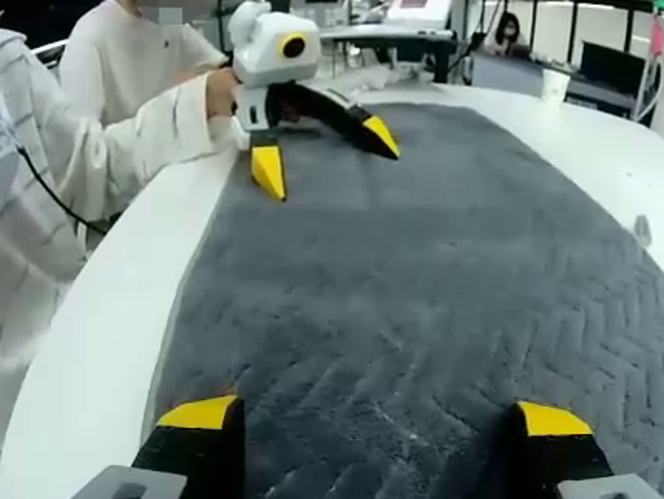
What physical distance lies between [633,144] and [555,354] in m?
0.643

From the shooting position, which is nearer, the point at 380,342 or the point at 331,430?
the point at 331,430

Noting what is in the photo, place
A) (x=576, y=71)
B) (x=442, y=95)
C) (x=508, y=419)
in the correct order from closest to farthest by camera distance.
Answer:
(x=508, y=419) < (x=442, y=95) < (x=576, y=71)

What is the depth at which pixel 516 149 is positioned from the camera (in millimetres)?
327

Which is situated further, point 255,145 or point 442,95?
point 442,95

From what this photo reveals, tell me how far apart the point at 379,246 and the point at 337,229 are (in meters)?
0.032

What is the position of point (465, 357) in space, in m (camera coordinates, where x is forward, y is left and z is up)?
(0.130, -0.058, -0.048)

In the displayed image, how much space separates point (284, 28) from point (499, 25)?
128.54 inches

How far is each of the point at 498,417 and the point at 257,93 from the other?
0.308 metres

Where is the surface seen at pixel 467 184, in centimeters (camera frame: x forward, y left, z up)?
(25.6, -11.3, 5.6)

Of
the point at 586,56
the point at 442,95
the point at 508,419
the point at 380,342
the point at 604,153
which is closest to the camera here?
the point at 508,419

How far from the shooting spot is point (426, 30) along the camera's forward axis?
0.485m

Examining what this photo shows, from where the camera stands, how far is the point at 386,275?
174mm

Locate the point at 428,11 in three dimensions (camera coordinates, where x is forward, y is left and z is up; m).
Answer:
(0.517, -0.183, 0.489)

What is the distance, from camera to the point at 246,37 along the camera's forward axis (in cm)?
25.0

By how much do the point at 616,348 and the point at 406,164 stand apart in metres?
0.231

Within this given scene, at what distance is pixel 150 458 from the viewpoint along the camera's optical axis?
0.067m

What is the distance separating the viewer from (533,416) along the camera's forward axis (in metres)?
0.081

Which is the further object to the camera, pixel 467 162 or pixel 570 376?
pixel 467 162

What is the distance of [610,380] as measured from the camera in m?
0.104

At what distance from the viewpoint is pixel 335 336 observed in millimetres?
146

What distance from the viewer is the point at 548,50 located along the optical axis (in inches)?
126.07

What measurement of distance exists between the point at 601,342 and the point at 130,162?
49.6 cm
